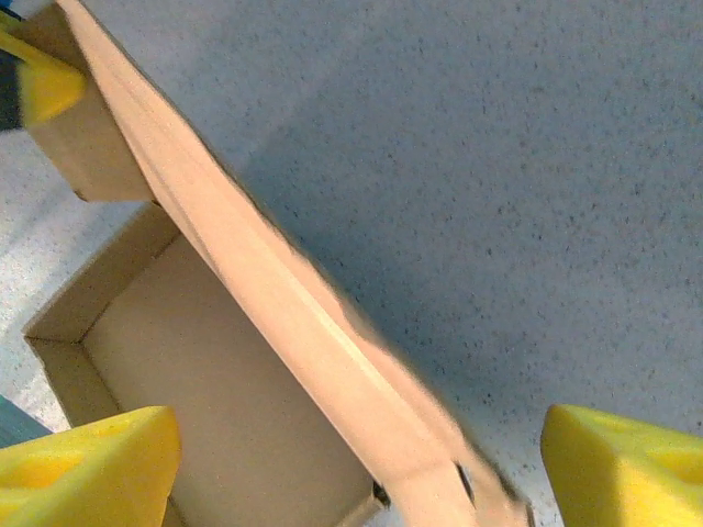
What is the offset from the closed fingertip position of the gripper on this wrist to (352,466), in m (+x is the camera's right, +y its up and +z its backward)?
(-0.002, -0.109, -0.216)

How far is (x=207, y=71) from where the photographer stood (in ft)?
1.435

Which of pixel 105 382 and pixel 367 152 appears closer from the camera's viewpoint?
pixel 367 152

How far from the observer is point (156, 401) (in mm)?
374

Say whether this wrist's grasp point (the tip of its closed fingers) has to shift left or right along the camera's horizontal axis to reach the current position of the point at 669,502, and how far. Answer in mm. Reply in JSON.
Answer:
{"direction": "right", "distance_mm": 41}

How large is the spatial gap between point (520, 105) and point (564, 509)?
0.304 m

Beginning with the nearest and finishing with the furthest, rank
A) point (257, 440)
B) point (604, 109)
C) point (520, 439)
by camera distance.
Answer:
point (520, 439), point (604, 109), point (257, 440)

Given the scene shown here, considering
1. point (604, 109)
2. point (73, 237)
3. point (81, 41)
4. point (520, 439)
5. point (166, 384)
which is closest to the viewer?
point (81, 41)

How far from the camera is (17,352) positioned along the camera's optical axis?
45.0cm

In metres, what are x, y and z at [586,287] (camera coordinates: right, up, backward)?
(0.154, -0.013, -0.283)

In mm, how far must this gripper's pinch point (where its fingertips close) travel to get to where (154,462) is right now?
42

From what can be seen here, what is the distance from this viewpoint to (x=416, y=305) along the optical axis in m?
0.319

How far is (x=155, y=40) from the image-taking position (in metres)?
0.473

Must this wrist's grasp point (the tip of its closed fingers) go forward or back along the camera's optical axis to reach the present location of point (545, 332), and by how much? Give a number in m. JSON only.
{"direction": "forward", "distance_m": 0.194}

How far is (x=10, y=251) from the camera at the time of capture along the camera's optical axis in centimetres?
48.6

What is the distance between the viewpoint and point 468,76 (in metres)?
0.340

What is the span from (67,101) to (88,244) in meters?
0.257

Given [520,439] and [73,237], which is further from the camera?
[73,237]

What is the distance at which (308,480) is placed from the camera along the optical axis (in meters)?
0.319

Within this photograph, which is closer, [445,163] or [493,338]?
[493,338]

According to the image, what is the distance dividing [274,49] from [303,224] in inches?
7.25

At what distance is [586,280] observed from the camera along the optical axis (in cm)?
28.4

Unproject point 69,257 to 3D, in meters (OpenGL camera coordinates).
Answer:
(-0.301, 0.011, -0.452)

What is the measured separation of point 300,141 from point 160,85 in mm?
195

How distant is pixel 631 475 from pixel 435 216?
0.896 feet

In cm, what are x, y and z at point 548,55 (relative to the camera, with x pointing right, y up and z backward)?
(14.8, 16.1, -32.2)
